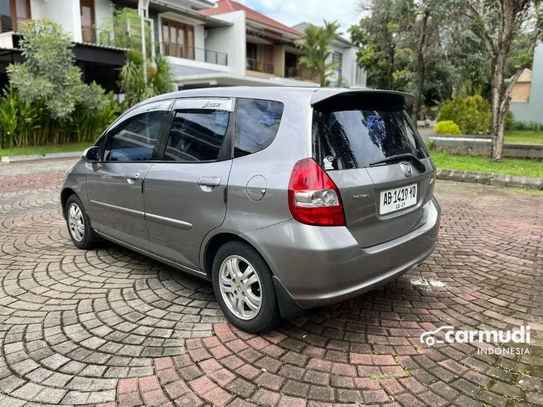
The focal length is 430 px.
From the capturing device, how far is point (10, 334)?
9.55ft

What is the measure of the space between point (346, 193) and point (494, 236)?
3.52 metres

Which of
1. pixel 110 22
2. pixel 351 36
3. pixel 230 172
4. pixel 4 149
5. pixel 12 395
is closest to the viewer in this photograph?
pixel 12 395

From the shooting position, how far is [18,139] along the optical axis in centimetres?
1495

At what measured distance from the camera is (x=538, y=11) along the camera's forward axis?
10.7 meters

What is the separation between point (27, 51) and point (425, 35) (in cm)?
1463

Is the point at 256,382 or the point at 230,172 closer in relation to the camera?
the point at 256,382

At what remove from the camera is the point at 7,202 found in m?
7.36

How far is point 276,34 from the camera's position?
33.5m

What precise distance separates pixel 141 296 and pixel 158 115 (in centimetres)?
153

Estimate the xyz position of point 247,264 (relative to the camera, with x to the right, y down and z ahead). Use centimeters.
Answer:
(-16, 41, 283)

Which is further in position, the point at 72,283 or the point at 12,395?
the point at 72,283

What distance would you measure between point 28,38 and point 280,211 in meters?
15.1

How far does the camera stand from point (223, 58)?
29.4m

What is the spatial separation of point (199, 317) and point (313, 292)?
3.30 ft

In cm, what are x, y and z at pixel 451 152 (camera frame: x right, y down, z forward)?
(552, -157, 1315)

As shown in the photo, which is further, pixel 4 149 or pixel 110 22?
pixel 110 22

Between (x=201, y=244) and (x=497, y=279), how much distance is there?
2724 millimetres

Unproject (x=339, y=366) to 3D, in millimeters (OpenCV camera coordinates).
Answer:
(403, 968, 2543)

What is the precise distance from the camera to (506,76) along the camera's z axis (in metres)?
24.4

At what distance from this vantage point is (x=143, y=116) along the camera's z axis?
3820mm

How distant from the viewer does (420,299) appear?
3.46 m

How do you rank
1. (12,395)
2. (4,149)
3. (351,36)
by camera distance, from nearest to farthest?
(12,395) → (4,149) → (351,36)
